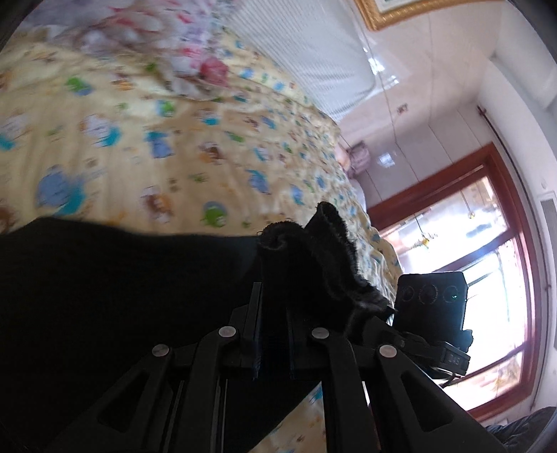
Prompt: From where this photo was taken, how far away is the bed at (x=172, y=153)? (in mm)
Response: 177mm

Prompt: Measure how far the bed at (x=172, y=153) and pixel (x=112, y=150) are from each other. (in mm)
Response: 64mm

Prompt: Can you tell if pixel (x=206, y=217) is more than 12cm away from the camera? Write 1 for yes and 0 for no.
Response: 1

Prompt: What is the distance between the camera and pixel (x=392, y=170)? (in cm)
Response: 172.7cm

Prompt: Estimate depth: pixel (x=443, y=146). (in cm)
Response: 145.6cm

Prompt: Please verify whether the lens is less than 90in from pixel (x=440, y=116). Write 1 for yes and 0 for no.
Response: 1

